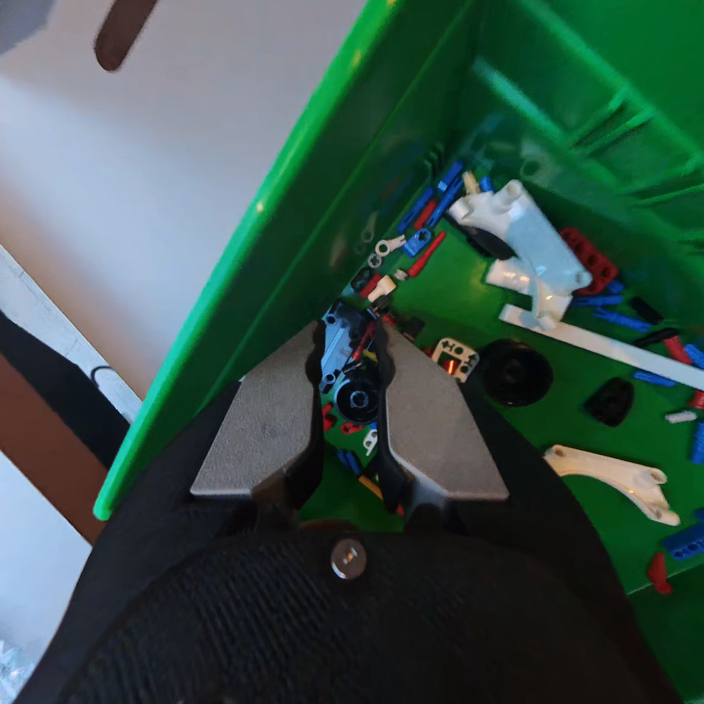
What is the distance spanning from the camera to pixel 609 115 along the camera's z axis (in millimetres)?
72

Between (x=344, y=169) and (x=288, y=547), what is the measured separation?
8.7 cm

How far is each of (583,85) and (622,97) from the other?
0.010m

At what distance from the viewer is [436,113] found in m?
0.099

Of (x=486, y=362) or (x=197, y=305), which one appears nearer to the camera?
(x=197, y=305)

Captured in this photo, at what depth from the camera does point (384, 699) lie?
0.037 m

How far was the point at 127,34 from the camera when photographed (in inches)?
6.23

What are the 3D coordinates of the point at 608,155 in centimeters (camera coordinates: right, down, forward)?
(7.4, -5.7, 8.5)

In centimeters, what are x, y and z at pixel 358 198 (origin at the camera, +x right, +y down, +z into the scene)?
(0.2, -5.1, 9.7)

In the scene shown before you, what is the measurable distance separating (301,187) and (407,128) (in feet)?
0.151

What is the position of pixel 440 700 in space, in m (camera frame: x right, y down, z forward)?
(0.011, 0.044, 0.037)

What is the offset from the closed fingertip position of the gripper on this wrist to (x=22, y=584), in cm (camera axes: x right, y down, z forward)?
(-23.8, 18.4, 6.2)

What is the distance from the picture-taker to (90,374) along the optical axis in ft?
0.816

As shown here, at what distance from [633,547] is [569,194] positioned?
207 millimetres

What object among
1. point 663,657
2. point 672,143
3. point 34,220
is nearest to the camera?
point 672,143

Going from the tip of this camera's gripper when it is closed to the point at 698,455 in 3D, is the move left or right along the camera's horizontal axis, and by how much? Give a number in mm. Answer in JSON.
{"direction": "right", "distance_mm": 176}

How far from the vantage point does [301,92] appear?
0.149 metres

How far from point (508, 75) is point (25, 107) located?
27.4cm

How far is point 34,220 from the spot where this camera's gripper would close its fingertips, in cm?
23.9

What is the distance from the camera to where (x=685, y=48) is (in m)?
0.054

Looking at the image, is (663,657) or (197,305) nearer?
(197,305)

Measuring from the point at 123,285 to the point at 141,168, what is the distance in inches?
3.03

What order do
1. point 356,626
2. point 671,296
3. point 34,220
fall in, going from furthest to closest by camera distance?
point 34,220 → point 671,296 → point 356,626

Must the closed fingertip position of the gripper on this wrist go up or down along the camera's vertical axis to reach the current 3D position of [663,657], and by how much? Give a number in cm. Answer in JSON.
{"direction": "down", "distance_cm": 18.2}

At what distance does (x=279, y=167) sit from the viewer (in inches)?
2.52

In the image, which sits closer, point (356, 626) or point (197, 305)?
point (356, 626)

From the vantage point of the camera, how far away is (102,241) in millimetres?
198
